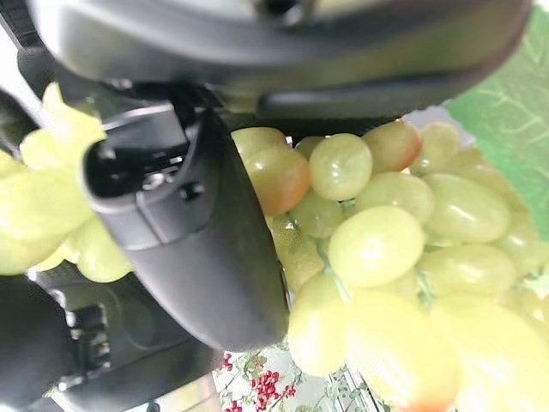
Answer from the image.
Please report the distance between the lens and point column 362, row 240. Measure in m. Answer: 0.079 m
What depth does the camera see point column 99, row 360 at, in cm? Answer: 10.9 cm
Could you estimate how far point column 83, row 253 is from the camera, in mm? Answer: 104 mm
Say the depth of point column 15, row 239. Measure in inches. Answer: 3.2 in
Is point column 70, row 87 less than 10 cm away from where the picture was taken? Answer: yep
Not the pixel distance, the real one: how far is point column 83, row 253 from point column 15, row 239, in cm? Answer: 2.4 cm
